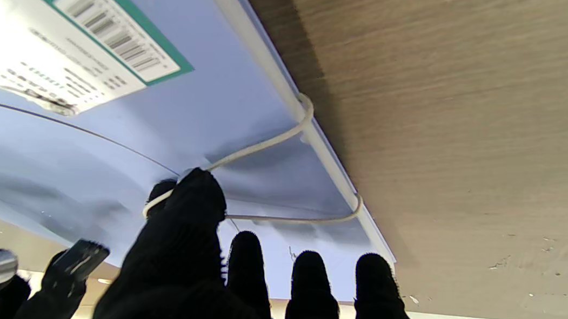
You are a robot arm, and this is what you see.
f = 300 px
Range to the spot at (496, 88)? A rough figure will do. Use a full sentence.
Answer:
The spot at (496, 88) sits 0.10 m from the camera.
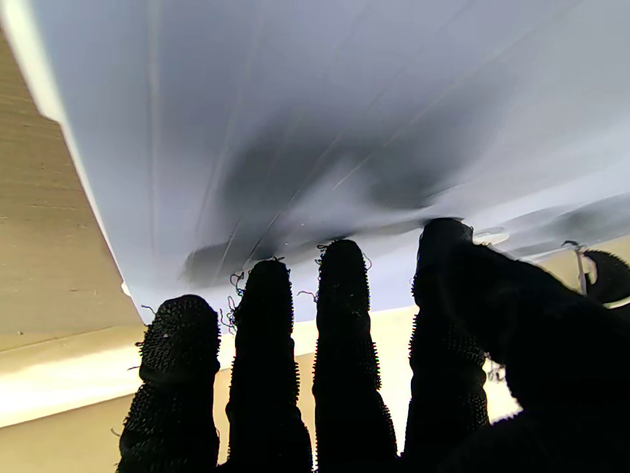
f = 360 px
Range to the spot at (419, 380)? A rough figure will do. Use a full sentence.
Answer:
The spot at (419, 380) sits 0.11 m from the camera.
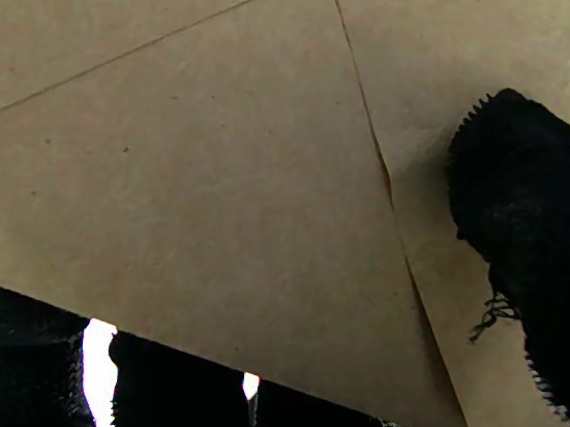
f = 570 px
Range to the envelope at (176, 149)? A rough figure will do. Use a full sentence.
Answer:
The envelope at (176, 149) sits 0.09 m from the camera.
